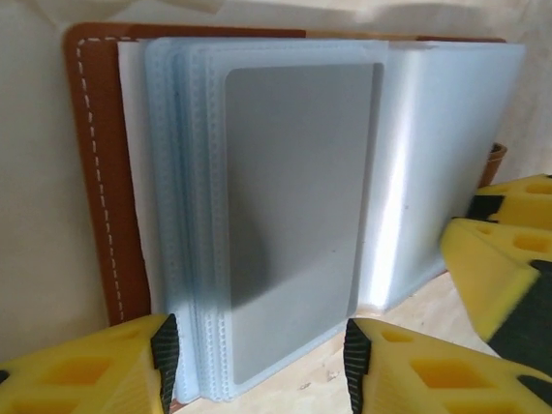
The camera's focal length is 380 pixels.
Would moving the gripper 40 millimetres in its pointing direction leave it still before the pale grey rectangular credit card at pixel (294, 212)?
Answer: No
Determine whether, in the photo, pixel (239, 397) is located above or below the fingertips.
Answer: In the photo, pixel (239, 397) is below the fingertips.
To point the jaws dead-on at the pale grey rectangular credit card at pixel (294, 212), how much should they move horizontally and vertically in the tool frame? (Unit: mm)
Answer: Correction is 8 millimetres to the right and 24 millimetres up.
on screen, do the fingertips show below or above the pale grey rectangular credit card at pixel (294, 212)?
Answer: In the image, the fingertips are below the pale grey rectangular credit card at pixel (294, 212).
